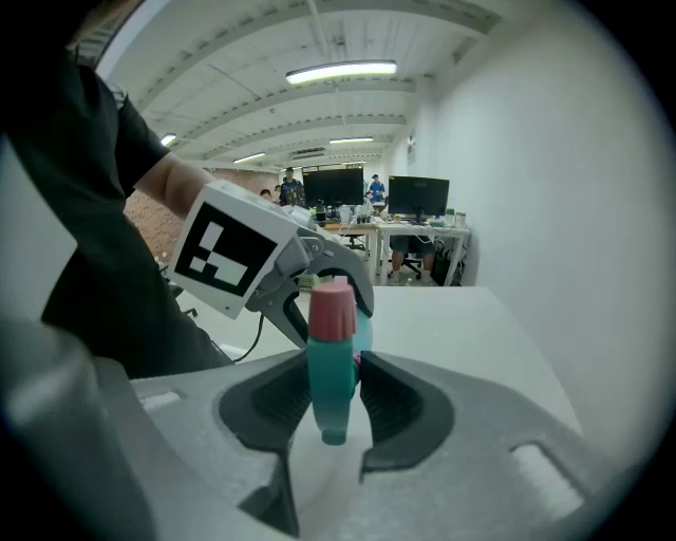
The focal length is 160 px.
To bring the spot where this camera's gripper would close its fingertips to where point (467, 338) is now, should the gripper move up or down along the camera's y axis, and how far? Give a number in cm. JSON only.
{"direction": "down", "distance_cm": 11.8}

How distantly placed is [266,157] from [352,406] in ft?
19.79

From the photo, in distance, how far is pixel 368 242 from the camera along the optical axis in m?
2.20

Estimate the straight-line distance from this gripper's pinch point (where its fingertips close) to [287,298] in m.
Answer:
0.07

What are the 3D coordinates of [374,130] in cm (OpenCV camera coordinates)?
(88.7, -354.7, 328.1)

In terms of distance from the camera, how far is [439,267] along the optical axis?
1567mm

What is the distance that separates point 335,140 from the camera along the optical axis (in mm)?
3241

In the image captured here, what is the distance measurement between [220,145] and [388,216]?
463.1 cm

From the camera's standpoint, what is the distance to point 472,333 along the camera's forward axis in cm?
32.3

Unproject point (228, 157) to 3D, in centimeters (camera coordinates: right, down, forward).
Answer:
(-352.3, -353.3, 385.5)

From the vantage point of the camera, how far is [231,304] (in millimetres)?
104

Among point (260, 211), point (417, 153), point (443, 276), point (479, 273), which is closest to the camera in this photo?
point (260, 211)

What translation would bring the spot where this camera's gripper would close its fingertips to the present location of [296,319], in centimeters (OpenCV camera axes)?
(-4.1, 0.3, 6.3)

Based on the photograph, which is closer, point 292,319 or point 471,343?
point 292,319

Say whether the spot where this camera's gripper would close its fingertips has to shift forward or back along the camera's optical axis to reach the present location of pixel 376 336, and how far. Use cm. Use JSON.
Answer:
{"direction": "forward", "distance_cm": 24.2}

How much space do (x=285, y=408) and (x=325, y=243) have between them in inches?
4.94

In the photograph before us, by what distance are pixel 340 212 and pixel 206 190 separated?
1.40 metres

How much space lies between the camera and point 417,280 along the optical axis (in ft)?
5.77

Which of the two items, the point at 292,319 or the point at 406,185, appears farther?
the point at 406,185

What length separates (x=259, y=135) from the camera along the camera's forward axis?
2.87 m

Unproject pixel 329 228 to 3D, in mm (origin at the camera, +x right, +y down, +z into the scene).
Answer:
(-90, -341, 1322)

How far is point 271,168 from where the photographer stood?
4600 millimetres

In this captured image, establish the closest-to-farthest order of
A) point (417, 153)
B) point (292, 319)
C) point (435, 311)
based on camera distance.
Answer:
point (292, 319)
point (435, 311)
point (417, 153)

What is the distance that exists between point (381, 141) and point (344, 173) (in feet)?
12.36

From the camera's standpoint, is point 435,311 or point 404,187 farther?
point 404,187

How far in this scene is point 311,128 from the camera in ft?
9.19

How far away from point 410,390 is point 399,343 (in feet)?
0.99
